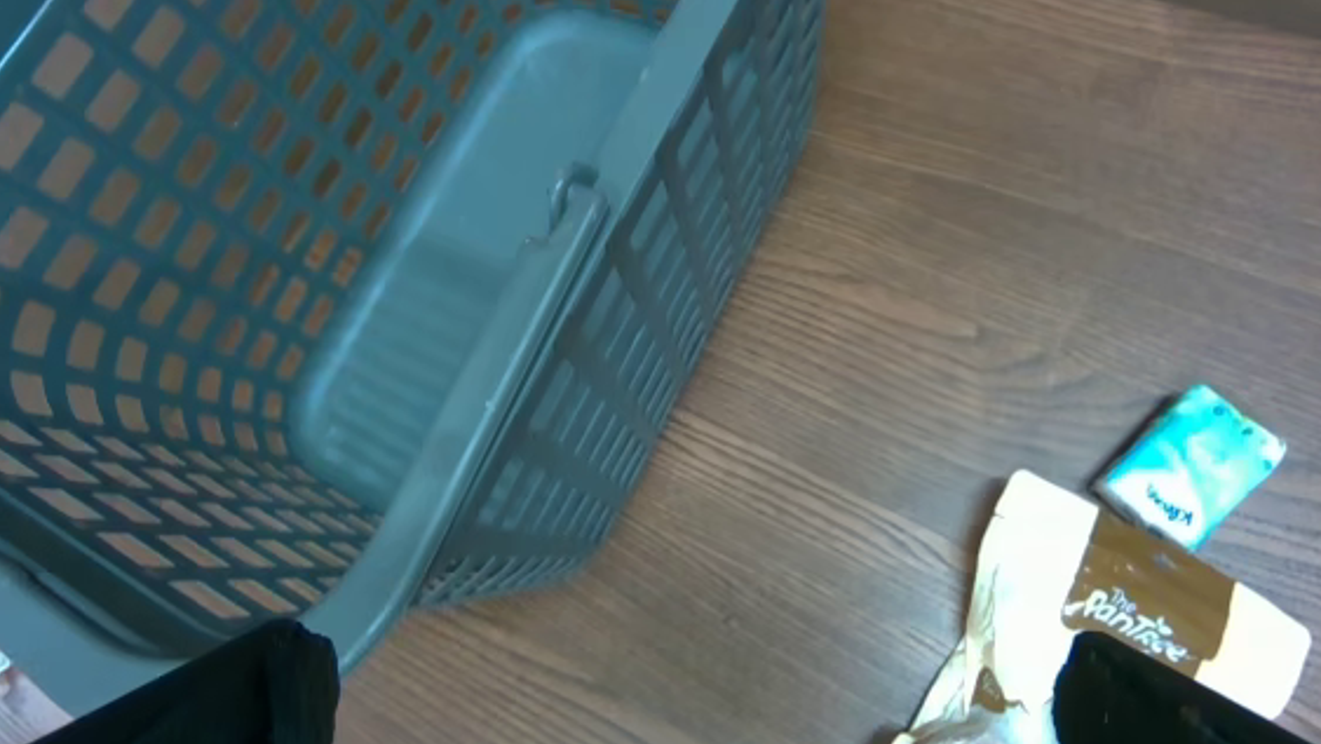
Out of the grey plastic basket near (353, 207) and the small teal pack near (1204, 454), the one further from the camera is the grey plastic basket.
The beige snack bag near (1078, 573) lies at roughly 14.1 inches from the camera.
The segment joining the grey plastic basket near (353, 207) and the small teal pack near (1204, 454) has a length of 19.6 inches.
